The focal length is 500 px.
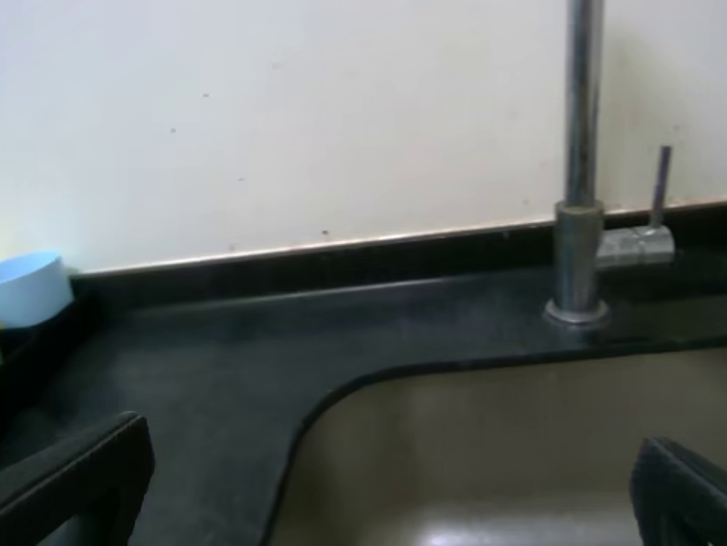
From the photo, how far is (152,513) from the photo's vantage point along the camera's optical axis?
29.8 centimetres

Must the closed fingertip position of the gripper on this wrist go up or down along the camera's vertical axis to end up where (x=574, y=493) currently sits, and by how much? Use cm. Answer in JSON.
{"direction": "down", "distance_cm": 9.0}

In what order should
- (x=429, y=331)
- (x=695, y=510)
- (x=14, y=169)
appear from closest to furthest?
(x=695, y=510) → (x=429, y=331) → (x=14, y=169)

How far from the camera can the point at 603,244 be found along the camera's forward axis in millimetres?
381

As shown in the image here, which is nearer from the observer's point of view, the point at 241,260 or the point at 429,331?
the point at 429,331

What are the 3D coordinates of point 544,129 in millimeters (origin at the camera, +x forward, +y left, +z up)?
(453, -169, 133)

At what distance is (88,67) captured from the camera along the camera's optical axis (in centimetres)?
46.6

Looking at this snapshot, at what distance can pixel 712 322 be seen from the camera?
1.189ft

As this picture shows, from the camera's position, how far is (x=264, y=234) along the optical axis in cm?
52.0

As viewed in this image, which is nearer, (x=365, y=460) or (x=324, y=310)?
(x=365, y=460)

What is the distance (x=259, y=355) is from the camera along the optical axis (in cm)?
43.7

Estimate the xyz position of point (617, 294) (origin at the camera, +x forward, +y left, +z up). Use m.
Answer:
(0.421, -0.222, -0.019)

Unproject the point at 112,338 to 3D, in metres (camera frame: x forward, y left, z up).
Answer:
(0.505, 0.248, -0.066)

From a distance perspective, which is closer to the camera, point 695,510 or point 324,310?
point 695,510

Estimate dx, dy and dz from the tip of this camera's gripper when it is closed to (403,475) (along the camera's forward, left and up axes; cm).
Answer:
(20.9, -1.9, -9.0)

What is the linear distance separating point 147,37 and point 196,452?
0.357 m

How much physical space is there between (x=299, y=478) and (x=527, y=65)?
0.383m

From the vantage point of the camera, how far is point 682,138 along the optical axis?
1.458ft

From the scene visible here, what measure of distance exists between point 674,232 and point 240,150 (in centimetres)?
42.9

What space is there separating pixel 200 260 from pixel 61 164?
6.36 inches

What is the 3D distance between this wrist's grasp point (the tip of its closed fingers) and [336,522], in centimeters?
22.3

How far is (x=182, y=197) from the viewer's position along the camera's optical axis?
1.679 ft

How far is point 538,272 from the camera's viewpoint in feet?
1.567

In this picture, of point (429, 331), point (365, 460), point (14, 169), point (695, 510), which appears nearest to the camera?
point (695, 510)

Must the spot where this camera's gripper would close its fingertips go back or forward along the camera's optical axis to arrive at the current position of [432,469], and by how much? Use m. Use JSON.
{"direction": "forward", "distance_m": 0.208}

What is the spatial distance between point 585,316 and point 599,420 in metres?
0.109

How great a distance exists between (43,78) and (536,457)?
52.9cm
